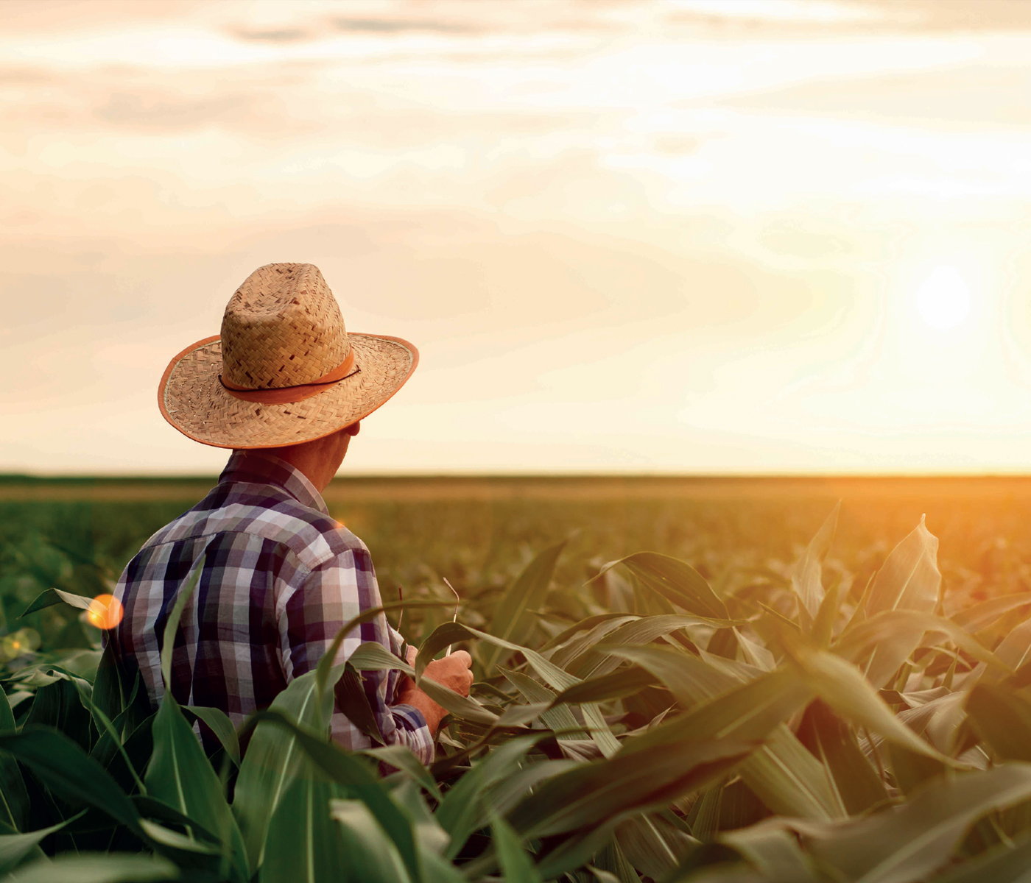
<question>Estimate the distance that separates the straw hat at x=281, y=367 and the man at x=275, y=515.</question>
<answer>0.26 meters</answer>
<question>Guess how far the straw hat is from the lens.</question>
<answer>1.81 meters</answer>
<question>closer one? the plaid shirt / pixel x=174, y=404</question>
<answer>The plaid shirt</answer>
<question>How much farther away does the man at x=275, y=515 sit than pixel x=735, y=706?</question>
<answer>0.52 meters</answer>
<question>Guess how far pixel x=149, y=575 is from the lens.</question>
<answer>1.72 meters</answer>
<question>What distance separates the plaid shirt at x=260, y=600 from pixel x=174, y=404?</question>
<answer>0.46 meters</answer>
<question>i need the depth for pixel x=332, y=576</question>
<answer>1.61 meters</answer>
